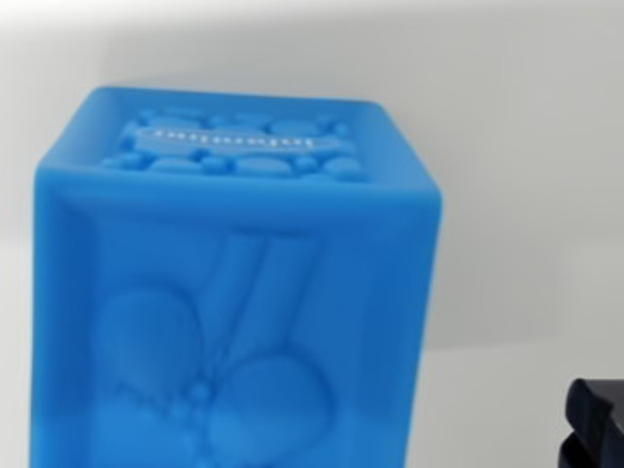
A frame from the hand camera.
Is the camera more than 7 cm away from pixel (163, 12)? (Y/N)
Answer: Y.
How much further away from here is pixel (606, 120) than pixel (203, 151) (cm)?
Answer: 3.9 cm.
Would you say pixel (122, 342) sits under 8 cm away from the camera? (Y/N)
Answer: N.
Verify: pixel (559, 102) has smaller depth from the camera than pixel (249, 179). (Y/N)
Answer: N.
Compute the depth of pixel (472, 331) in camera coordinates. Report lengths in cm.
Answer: 18.0 cm.
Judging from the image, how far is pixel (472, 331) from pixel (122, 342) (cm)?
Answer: 8.4 cm.
